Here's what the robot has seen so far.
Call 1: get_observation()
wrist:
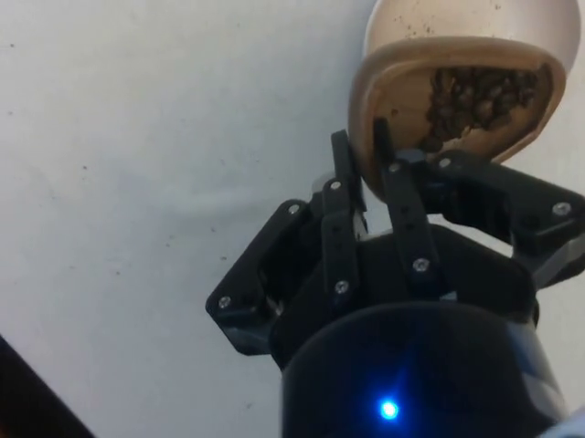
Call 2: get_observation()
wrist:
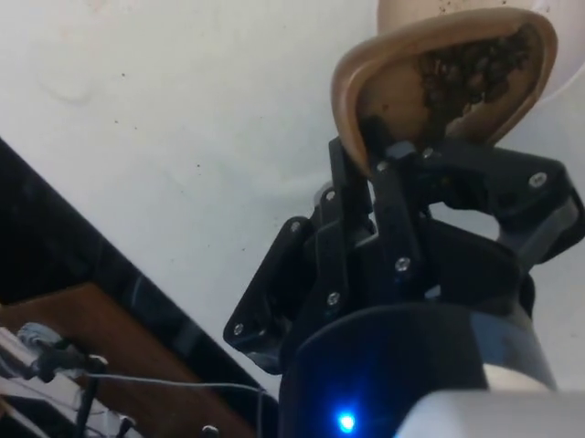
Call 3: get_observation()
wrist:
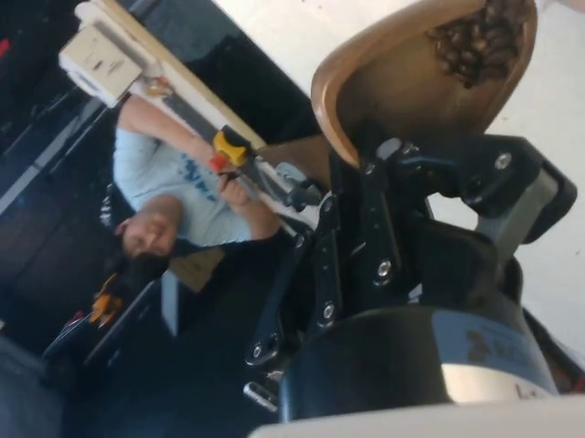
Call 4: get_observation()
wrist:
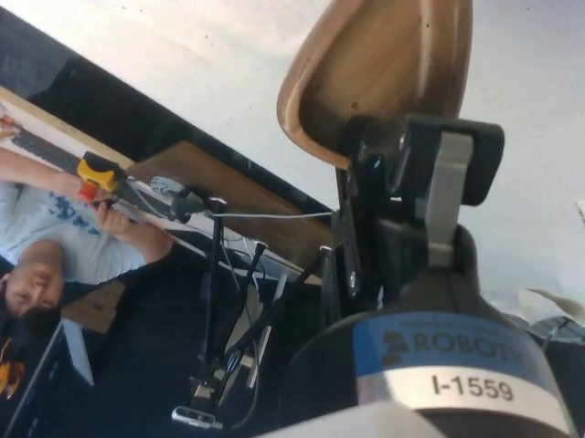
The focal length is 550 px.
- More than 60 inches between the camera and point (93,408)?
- Yes
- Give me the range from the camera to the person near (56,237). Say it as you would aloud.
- Seventy-two inches
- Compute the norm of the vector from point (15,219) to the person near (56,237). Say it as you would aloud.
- Five inches
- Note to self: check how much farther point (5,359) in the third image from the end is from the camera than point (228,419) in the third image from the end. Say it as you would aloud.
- Eight inches
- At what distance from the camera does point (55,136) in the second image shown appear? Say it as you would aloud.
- Twenty-three inches
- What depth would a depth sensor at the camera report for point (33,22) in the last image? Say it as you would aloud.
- Twenty-six inches
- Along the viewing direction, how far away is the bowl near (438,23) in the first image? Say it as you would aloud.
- Fourteen inches
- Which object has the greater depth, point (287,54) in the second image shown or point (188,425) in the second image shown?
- Point (188,425) in the second image shown
